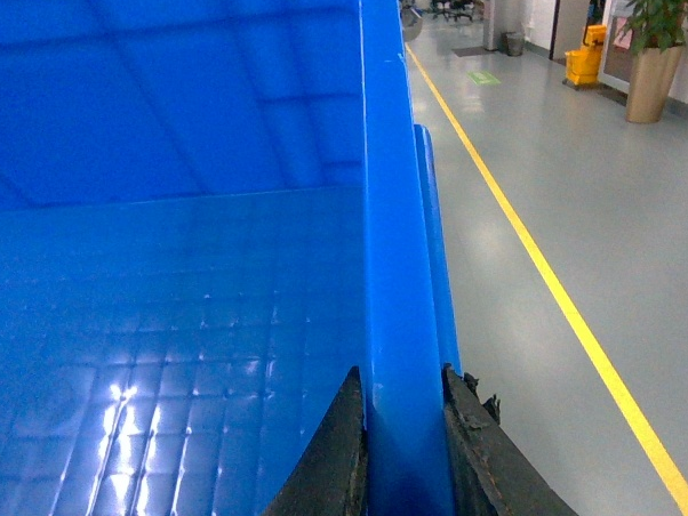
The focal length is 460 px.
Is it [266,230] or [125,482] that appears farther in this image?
[266,230]

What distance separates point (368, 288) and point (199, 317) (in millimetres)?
208

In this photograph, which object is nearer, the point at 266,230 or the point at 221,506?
the point at 221,506

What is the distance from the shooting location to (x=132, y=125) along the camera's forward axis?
0.933ft

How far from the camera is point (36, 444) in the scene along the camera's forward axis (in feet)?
0.831

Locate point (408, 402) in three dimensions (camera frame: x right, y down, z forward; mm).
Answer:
(12, 28, 87)

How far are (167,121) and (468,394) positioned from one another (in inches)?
10.14

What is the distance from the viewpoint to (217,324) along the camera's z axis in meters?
0.283

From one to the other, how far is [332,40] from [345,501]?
0.711 feet

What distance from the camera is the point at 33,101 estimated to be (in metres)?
0.267

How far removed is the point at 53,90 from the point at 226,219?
0.399ft

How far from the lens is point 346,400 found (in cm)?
8.2

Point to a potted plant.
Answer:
[650, 56]

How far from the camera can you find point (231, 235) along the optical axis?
31.9cm

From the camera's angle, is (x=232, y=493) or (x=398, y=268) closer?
(x=398, y=268)

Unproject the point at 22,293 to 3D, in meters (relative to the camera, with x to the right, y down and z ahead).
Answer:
(-0.217, 0.024, 0.315)

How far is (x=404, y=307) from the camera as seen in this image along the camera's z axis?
0.331ft

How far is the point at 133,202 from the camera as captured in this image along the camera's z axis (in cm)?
34.7
